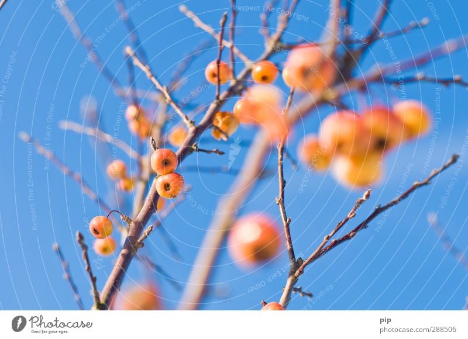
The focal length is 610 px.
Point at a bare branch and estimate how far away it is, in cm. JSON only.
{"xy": [281, 191], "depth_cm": 54.5}
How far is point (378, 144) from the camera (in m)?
0.53
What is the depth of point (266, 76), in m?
0.62
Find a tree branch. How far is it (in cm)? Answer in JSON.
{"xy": [89, 271], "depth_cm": 52.4}
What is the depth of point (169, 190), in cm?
55.3
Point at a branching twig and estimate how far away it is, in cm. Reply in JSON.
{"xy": [360, 226], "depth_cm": 52.3}
